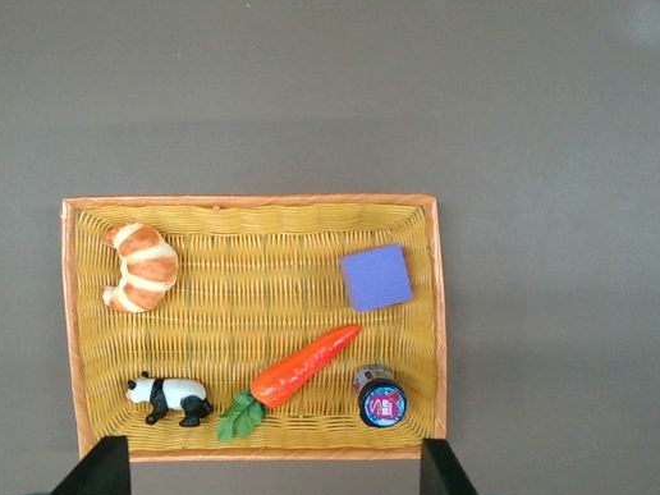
estimated width of the basket located at (257, 290) ... 28 centimetres
the basket located at (257, 290) estimated length ... 40 centimetres
line length the purple block located at (374, 274) to the croissant located at (150, 265) ... 24 centimetres
object width the purple block located at (374, 274) ... 6 centimetres
